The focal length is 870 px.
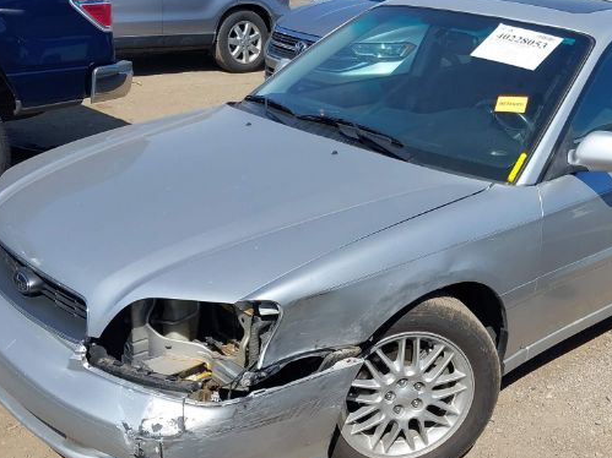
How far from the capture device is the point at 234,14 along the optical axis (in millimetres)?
10443

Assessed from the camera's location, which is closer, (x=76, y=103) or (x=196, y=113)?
(x=196, y=113)

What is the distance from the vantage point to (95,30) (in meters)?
5.94

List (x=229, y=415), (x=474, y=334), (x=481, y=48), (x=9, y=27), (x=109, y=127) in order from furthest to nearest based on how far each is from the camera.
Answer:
(x=109, y=127), (x=9, y=27), (x=481, y=48), (x=474, y=334), (x=229, y=415)

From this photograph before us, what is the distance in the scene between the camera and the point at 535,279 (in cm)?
340

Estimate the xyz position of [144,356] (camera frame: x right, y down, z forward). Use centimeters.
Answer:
(-52, 41, 285)

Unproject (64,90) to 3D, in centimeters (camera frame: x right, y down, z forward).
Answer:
(-158, -92, 593)

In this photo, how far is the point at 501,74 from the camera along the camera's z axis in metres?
3.73

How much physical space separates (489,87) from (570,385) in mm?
1437

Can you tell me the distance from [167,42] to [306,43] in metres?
2.35

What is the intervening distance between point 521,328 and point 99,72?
145 inches

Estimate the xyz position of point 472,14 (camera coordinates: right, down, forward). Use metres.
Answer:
(0.79, -1.02, 4.08)

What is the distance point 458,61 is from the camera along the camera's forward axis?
154 inches

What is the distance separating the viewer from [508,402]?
3814mm

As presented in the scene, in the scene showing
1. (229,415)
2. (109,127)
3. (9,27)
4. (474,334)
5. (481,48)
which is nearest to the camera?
(229,415)

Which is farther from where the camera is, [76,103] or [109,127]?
[109,127]

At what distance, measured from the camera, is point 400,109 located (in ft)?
12.6

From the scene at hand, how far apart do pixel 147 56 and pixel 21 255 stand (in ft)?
28.7

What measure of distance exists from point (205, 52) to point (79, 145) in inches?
319

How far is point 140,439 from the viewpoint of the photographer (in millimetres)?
2607

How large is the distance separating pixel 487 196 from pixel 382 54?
1278 mm

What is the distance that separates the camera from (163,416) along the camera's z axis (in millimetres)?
2596
